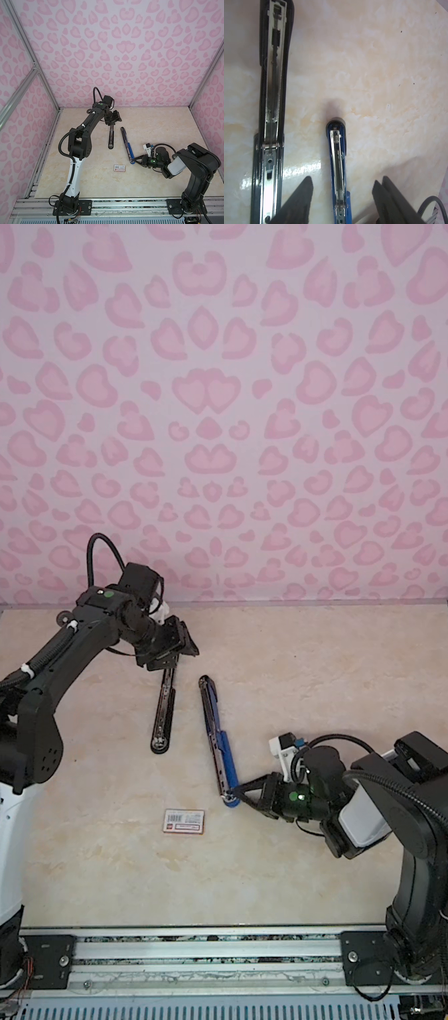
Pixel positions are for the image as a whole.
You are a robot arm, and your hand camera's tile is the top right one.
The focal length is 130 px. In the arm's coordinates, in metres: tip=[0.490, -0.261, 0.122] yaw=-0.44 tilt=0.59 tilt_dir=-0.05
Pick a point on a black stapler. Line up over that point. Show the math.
Black stapler: pixel (272, 87)
Where the gripper would land: (305, 132)
Error right in the image ~ -0.036 m
Error up in the image ~ 0.064 m
Image right, in the arm's axes = (cos(yaw), sin(yaw)) = (cos(-0.44), sin(-0.44)) = (0.905, -0.426)
Image up, in the arm's axes = (-sin(yaw), cos(yaw)) = (0.426, 0.905)
Move = error right * image right + error up * image up = -0.036 * (0.905, -0.426) + 0.064 * (0.426, 0.905) = (-0.005, 0.073) m
New position = tip + move = (0.490, -0.261) + (-0.005, 0.073) = (0.485, -0.188) m
Length of the move = sqrt((-0.005)**2 + 0.073**2) = 0.073 m
Already lined up (within 0.02 m)? 0.073 >= 0.02, so no
